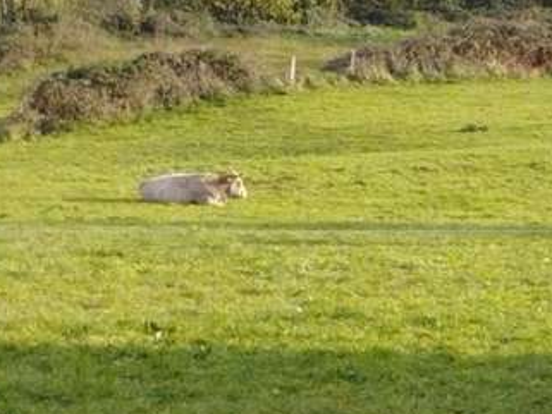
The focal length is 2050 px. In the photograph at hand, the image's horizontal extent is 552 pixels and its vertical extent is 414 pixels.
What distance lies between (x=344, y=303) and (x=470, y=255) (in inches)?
215

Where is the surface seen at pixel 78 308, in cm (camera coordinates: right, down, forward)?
(-181, 93, 1878)

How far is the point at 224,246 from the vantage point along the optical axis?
2606cm

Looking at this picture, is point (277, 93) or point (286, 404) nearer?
point (286, 404)

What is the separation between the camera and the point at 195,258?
2408 centimetres

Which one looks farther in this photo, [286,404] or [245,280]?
[245,280]

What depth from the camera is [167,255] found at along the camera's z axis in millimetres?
24344

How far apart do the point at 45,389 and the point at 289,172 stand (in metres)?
28.1

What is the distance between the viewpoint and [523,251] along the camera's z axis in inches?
985

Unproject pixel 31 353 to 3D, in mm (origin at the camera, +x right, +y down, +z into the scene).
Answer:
(-1878, 1126, 15717)

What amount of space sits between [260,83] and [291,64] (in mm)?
4092

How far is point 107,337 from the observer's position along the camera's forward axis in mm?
16656

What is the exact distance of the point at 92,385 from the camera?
14.1 meters

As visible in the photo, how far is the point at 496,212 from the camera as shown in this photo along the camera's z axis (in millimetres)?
34687

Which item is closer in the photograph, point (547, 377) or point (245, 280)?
point (547, 377)

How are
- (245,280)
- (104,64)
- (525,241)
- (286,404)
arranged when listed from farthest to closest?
(104,64) > (525,241) > (245,280) > (286,404)

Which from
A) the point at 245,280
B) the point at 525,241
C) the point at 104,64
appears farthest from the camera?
the point at 104,64

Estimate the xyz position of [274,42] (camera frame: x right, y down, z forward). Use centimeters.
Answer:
(-9, -611, 7657)

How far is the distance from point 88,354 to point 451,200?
21.7m

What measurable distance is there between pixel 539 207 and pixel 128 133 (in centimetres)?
1885

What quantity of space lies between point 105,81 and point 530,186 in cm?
1873

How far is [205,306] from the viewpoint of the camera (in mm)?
19117

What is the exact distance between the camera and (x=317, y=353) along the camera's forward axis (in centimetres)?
1588
